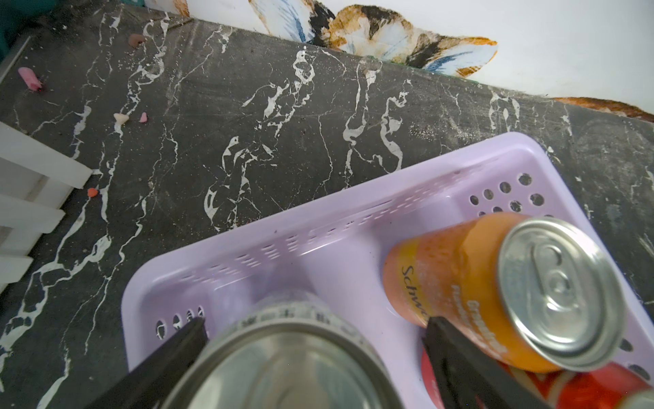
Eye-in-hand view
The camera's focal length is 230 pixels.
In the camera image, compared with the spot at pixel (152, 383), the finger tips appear higher.
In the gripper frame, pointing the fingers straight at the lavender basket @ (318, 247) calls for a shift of 1 millimetre left and 35 millimetres down.
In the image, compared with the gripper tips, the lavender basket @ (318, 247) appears higher.
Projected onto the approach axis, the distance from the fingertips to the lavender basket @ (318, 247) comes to 95 millimetres.
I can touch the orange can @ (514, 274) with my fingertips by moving 80 millimetres right, 20 millimetres up and 8 millimetres forward.
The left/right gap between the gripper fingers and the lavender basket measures 1 millimetre left.
